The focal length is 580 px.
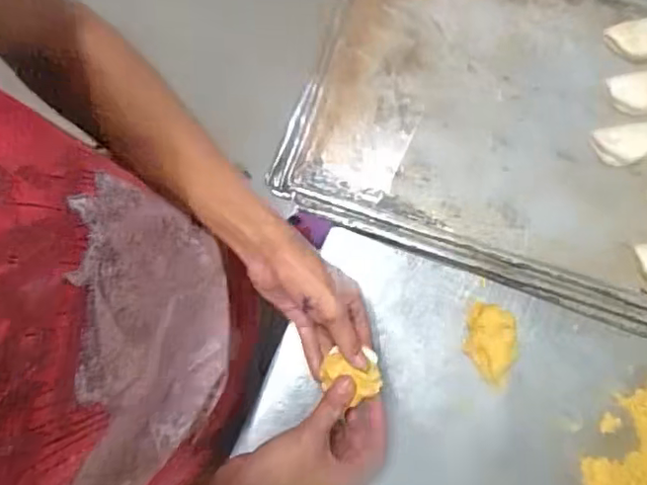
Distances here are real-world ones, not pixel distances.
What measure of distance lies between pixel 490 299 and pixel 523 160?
15.3 centimetres

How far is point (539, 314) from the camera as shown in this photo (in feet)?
1.994

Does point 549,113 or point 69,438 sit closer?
point 69,438

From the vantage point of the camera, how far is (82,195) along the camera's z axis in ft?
1.027

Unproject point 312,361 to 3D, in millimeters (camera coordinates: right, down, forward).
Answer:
(-8, 107, 545)

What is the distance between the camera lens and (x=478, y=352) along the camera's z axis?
596mm

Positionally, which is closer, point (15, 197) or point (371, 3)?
point (15, 197)

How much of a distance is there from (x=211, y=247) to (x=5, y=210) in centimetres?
25.4

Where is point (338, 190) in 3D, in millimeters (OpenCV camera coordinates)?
(17, -56, 602)

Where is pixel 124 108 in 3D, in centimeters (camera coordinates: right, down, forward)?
(-14.4, -10.0, 42.6)

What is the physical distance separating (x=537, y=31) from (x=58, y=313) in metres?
0.554

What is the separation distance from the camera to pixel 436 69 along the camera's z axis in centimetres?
61.5

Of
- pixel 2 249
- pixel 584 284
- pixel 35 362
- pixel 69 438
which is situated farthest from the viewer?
pixel 584 284

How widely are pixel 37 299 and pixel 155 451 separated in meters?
0.203

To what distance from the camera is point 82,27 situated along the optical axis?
0.400 m

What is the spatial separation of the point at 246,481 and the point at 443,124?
0.390 metres

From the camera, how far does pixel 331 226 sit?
24.15 inches

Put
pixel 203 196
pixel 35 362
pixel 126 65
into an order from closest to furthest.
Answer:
pixel 35 362, pixel 126 65, pixel 203 196

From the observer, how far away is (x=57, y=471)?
320 millimetres

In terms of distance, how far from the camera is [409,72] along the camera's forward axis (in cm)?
61.6

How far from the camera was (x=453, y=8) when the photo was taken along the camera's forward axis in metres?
0.616

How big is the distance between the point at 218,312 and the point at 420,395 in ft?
0.758

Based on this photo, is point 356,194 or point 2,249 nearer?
point 2,249
